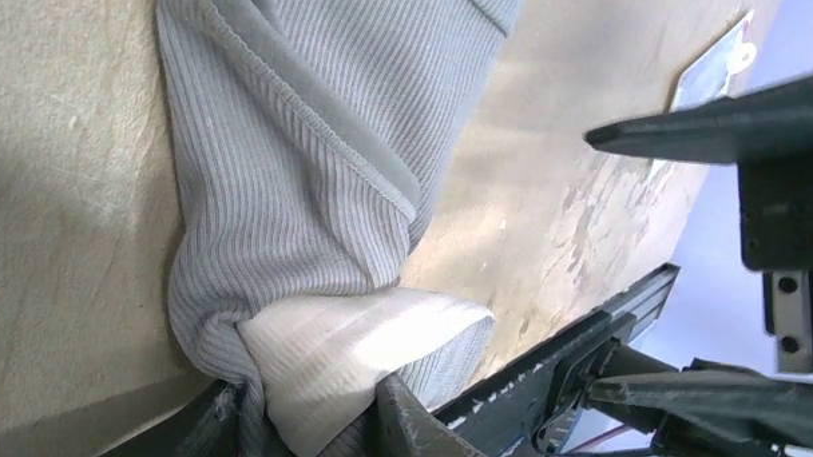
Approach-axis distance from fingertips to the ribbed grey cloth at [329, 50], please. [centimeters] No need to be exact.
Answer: 4
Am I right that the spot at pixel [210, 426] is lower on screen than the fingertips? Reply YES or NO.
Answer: YES
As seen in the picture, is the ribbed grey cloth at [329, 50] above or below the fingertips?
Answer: above
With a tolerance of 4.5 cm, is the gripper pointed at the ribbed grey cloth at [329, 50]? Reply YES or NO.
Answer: NO
